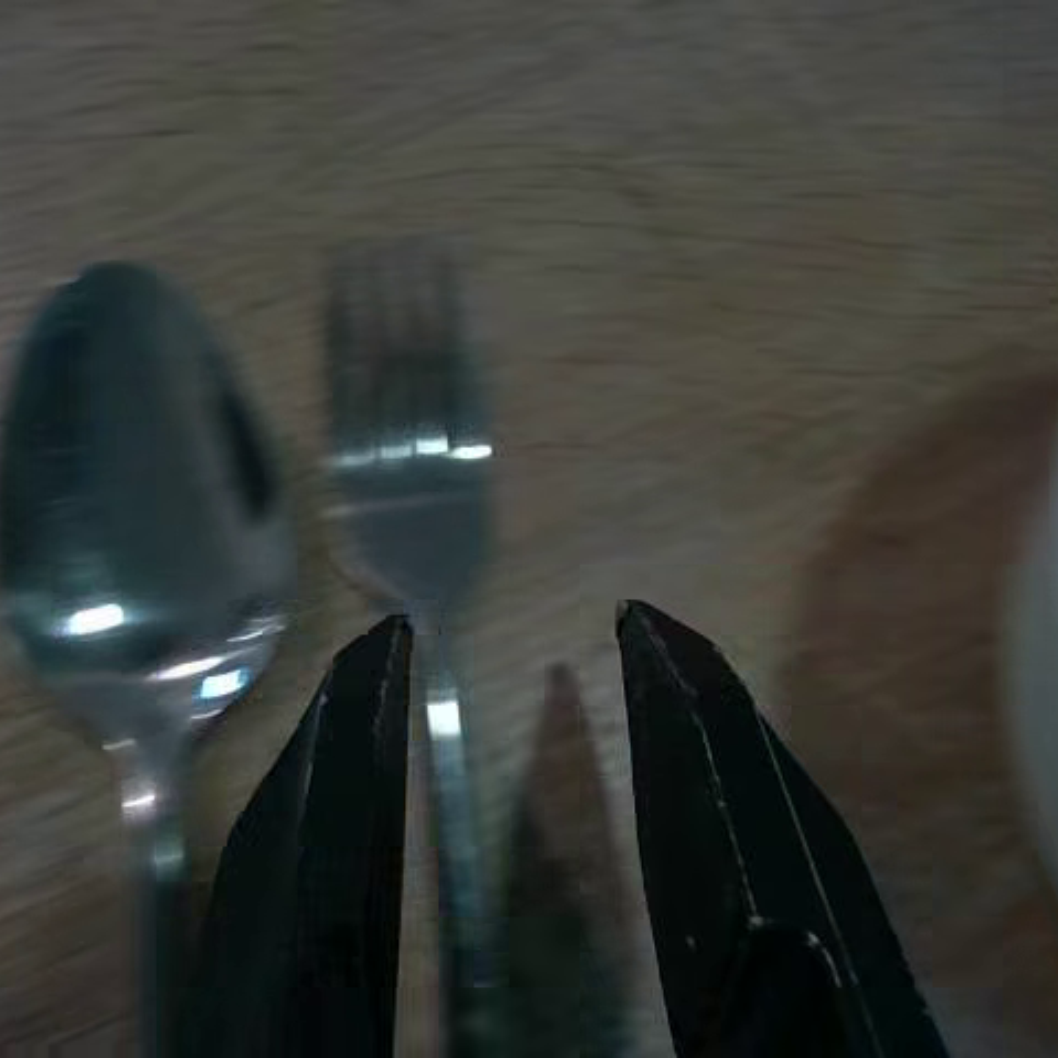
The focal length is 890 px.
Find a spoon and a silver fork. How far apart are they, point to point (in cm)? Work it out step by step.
Spoon: pixel (142, 530), depth ≈ 10.5 cm
Silver fork: pixel (411, 446), depth ≈ 12.8 cm
Offset in the image plane ≈ 3.3 cm
Depth offset = 12.8 − 10.5 = 2.3 cm
Straight-line distance = √(offset in the image plane² + depth offset²) = √(3.3² + 2.3²) = 4.0 cm
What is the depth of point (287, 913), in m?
0.065
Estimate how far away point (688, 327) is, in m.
0.141
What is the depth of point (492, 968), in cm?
10.4
